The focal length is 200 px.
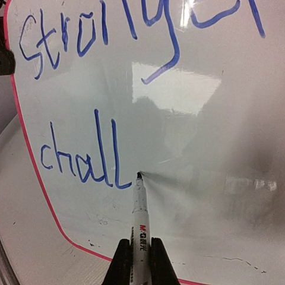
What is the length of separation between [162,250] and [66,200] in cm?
14.6

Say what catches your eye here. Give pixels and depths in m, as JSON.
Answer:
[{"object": "board", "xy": [241, 119], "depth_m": 0.101}, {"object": "white marker", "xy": [139, 220], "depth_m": 0.107}]

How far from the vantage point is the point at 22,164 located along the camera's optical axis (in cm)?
39.8

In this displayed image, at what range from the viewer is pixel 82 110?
0.476 feet

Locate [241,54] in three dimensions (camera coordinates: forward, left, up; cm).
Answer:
(8.9, -5.0, 4.5)

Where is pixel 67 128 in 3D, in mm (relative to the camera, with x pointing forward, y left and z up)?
(159, 61, 11)

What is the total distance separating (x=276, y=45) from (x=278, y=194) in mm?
87

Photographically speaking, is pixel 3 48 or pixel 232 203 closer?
pixel 232 203

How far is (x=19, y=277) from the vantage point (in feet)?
0.821

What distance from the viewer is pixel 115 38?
4.49 inches

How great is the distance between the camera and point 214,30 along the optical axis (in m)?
0.090

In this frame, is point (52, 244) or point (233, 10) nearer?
point (233, 10)

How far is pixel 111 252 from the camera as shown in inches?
7.98

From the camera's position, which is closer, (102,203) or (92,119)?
(92,119)

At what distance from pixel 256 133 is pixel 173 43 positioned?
0.067 m

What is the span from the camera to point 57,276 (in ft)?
0.776

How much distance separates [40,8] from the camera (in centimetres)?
12.7

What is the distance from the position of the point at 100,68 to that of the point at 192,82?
0.200 ft
